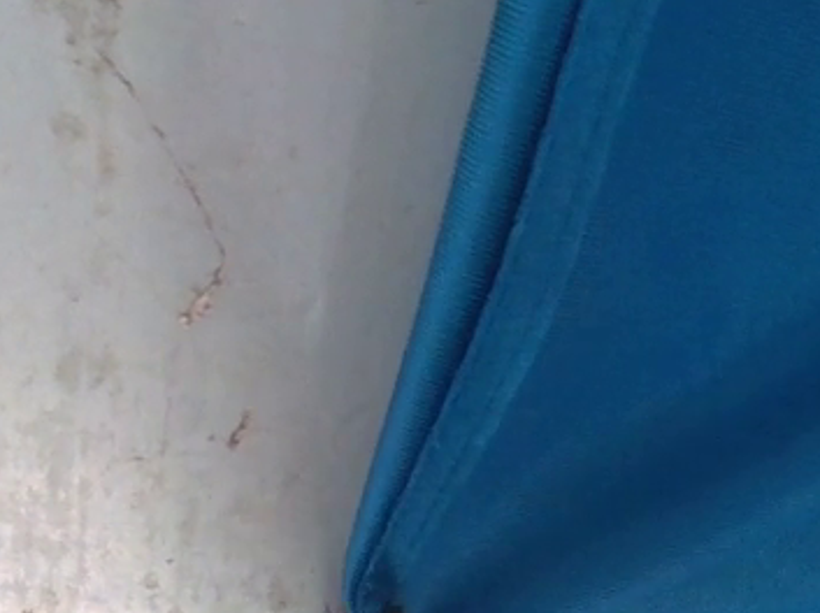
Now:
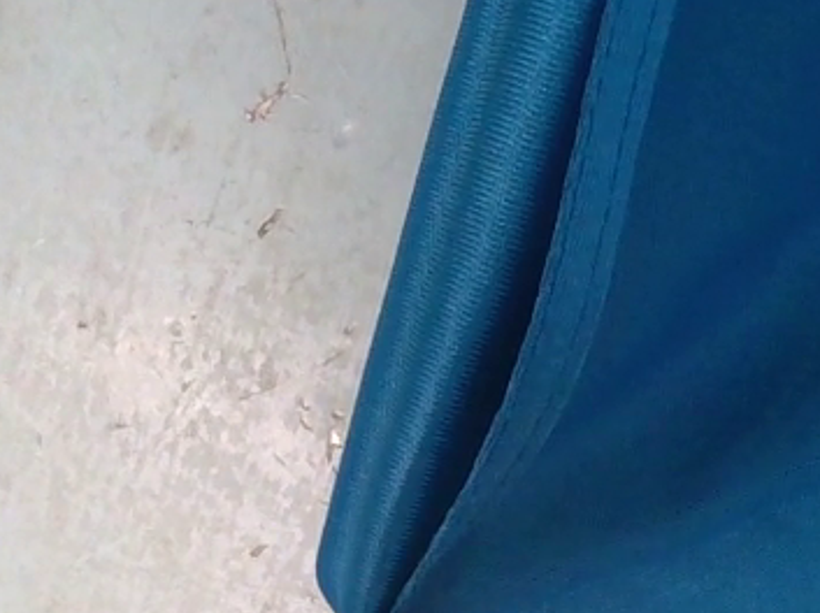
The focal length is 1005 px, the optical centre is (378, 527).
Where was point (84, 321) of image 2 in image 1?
[29, 609]
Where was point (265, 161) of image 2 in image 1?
[218, 362]
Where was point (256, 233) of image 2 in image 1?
[226, 446]
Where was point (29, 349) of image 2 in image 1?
out of view
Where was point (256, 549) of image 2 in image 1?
out of view
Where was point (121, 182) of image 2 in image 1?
[35, 438]
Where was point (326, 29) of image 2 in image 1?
[258, 193]
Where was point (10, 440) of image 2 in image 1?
out of view
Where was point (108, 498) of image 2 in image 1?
out of view
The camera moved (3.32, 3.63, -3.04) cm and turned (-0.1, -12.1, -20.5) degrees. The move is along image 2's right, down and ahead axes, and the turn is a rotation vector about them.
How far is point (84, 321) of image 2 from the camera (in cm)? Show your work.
Same point in image 1: (29, 609)
Lens distortion: small
With the camera's turn undone = (29, 609) rotated by (0.1, 12.1, 20.5) degrees = (244, 519)
Shift in y = 519 - 321 = 198 px
Pixels from centre = 519 - 527 = -8 px
Depth = (focal length × move down - pixels from centre × move ahead) / shift = (1005 × 3.63 - (-8) × (-3.04)) / 198 = (3648.15 - 24.32) / 198 = 3623.83 / 198 = 18.3 cm
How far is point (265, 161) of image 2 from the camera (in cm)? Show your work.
Same point in image 1: (218, 362)
Lens distortion: small
With the camera's turn undone = (218, 362) rotated by (0.1, 12.1, 20.5) degrees = (495, 353)
Shift in x = 495 - 265 = 230 px
Pixels from centre = 495 - 378 = 117 px
Depth = (focal length × move right - pixels from centre × move ahead) / shift = (1005 × 3.32 - 117 × (-3.04)) / 230 = (3336.6 - (-355.68)) / 230 = 3692.28 / 230 = 16.1 cm
